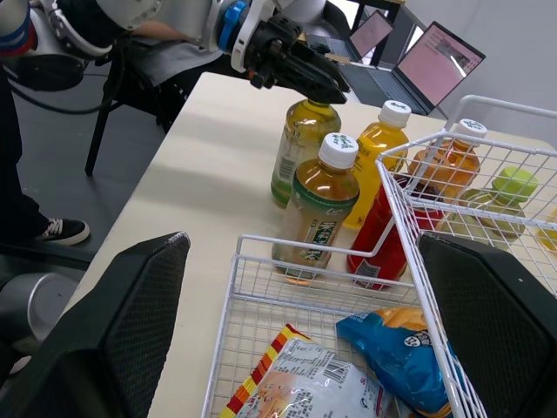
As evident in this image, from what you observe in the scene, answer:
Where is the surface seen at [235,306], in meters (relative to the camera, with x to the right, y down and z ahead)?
(-0.042, 0.089, 0.315)

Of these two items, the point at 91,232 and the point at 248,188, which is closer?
the point at 248,188

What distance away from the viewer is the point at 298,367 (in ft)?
0.82

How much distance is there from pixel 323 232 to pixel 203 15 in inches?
9.03

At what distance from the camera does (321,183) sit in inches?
11.16

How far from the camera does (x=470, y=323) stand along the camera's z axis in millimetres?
76

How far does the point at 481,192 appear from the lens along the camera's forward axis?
0.31 meters

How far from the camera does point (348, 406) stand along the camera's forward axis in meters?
0.22

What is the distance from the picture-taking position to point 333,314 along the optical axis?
328 mm

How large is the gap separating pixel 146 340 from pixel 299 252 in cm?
25.6

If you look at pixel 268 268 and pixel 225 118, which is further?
pixel 225 118

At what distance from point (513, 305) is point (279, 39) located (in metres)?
0.30

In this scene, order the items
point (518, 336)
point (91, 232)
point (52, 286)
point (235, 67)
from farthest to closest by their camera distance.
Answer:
point (91, 232) → point (52, 286) → point (235, 67) → point (518, 336)

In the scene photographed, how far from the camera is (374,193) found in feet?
1.24

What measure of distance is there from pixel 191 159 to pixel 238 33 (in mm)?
200

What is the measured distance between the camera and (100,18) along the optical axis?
0.30 metres

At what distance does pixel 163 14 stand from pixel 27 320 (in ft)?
1.23

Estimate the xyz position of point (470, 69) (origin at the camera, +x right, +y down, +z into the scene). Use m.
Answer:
(0.555, -0.417, 0.987)

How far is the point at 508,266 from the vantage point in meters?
0.07

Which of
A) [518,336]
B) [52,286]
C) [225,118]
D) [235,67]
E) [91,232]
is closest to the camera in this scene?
[518,336]

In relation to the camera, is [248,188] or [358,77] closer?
[248,188]

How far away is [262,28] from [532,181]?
27.2 centimetres

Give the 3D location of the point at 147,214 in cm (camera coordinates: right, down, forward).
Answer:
(-14.9, 0.4, 37.8)
